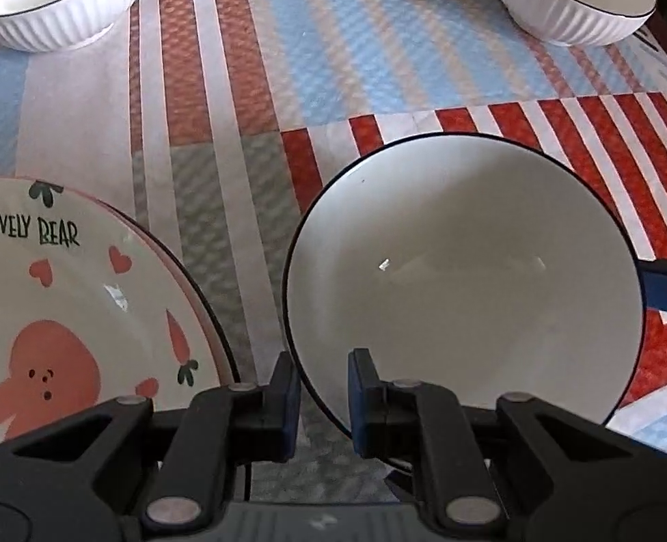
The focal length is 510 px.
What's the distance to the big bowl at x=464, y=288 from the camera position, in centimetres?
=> 18.4 centimetres
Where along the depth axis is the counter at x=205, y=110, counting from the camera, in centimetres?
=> 24.3 centimetres
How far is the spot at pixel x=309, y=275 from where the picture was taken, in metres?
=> 0.163 metres
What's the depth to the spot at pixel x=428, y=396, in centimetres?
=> 10.0 centimetres
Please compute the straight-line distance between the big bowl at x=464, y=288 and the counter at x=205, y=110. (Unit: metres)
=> 0.154 metres
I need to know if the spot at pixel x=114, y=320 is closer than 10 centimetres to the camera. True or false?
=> False
